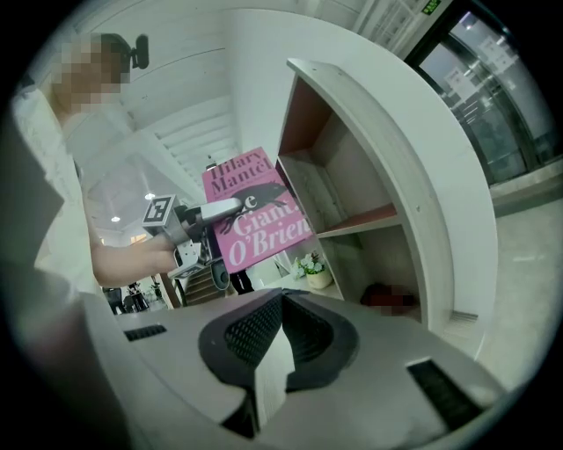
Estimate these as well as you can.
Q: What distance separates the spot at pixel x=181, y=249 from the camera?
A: 18.2 cm.
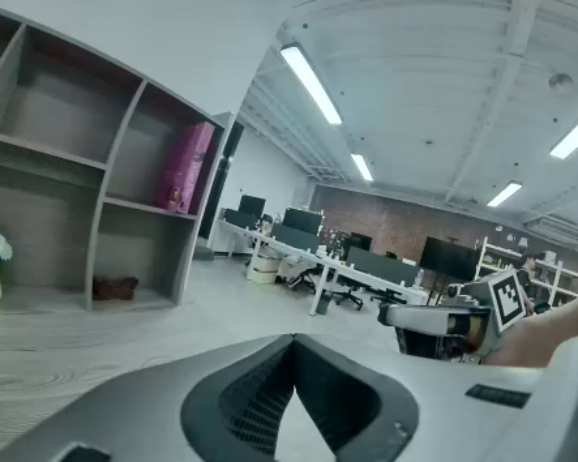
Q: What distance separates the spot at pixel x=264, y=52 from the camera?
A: 67.3 cm.
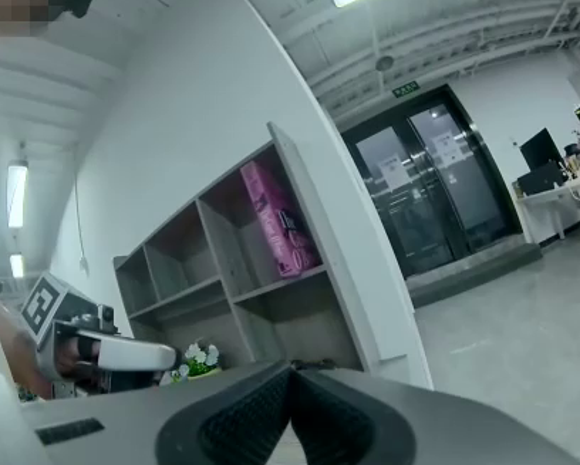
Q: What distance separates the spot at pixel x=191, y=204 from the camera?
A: 54.6 cm.
